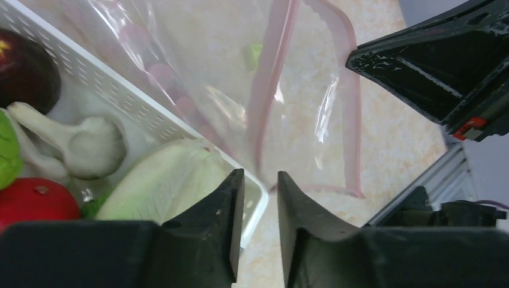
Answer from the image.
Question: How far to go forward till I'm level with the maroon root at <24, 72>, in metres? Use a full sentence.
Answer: Looking down the gripper's axis, the fingertips are behind the maroon root at <24, 72> by 0.077 m.

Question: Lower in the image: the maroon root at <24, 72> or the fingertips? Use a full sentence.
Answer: In the image, the fingertips appear lower than the maroon root at <24, 72>.

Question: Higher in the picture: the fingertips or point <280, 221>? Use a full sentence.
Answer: In the picture, the fingertips appear higher than point <280, 221>.

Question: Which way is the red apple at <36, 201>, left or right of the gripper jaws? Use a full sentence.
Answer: Compared with the jaws, the red apple at <36, 201> is off to the left.

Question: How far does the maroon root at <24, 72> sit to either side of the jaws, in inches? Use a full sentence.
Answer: With respect to the gripper tips, the lateral displacement of the maroon root at <24, 72> is 6.7 in to the left.

